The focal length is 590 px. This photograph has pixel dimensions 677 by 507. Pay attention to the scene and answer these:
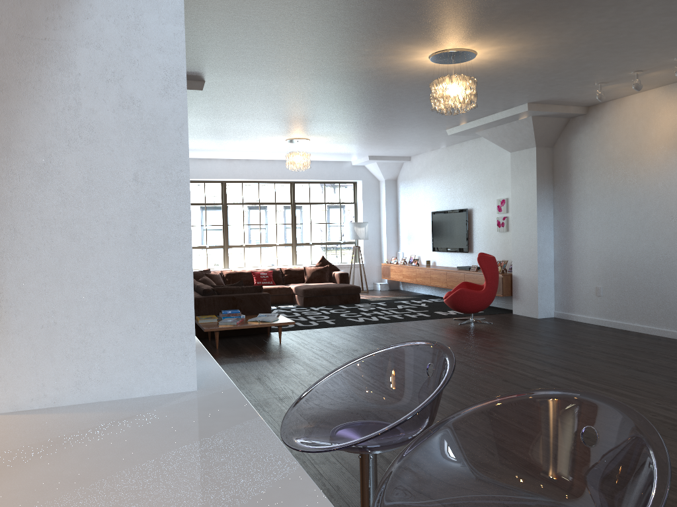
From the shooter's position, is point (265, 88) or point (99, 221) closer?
point (99, 221)

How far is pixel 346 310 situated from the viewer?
10.1 meters

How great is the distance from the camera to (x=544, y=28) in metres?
4.82

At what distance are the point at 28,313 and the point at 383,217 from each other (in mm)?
12146

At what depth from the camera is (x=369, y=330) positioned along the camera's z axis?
8.04 metres

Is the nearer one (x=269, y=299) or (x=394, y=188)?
(x=269, y=299)

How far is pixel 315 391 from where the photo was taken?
1.81 meters

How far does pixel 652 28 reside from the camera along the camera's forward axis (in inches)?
193

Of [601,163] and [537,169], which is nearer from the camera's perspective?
[601,163]

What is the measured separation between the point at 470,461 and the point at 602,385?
14.0 ft

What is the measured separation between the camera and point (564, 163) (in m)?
8.51

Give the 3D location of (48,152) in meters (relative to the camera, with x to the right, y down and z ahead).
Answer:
(-0.83, -0.29, 1.68)

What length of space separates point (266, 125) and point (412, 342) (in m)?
7.47

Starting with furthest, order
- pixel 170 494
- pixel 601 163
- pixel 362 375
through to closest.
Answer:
pixel 601 163
pixel 362 375
pixel 170 494

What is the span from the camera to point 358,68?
5.89m

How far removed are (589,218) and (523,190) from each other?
3.75 feet

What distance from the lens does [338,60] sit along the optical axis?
5.58 meters

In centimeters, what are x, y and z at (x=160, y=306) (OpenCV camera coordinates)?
(-55, 16, 180)

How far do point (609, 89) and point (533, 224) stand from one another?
91.0 inches

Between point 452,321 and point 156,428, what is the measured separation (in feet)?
24.5

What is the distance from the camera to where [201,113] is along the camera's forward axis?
7.85 metres

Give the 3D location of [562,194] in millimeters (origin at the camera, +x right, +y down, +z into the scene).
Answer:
(3276, -866, 8582)

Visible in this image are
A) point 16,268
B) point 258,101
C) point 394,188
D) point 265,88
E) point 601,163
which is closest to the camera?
point 16,268
